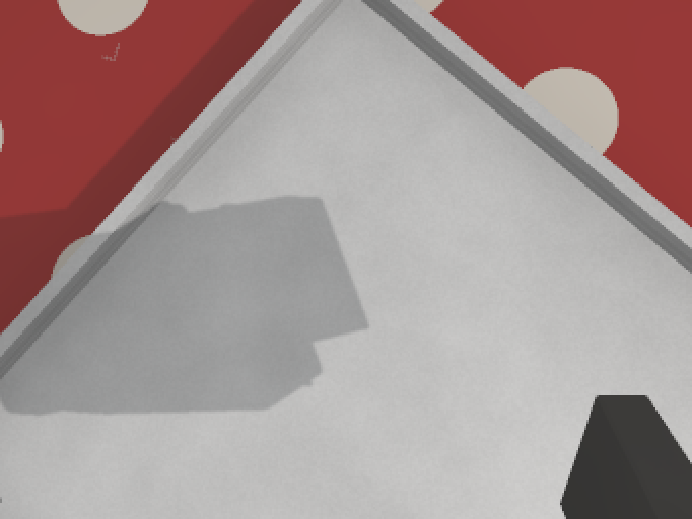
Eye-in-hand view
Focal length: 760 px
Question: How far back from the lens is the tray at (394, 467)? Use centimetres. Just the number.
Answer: 17.2

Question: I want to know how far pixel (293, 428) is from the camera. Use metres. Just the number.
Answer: 0.174

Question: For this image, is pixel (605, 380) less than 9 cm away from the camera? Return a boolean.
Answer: false

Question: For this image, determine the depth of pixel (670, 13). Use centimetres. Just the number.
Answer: 19.5

